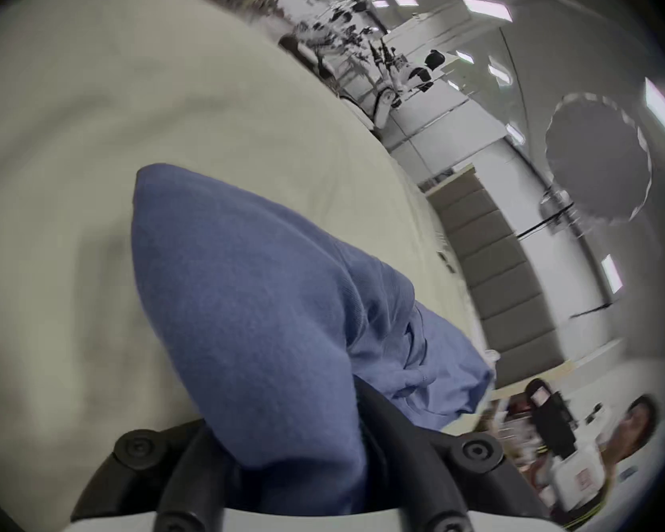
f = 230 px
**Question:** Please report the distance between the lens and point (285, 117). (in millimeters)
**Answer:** 253 millimeters

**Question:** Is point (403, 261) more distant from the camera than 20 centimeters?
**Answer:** Yes

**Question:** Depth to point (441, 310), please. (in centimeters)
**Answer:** 41.9 centimeters

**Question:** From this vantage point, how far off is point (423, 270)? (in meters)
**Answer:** 0.420 meters

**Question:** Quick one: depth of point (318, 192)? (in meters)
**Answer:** 0.227 meters

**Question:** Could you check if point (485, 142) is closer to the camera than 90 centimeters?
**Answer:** No

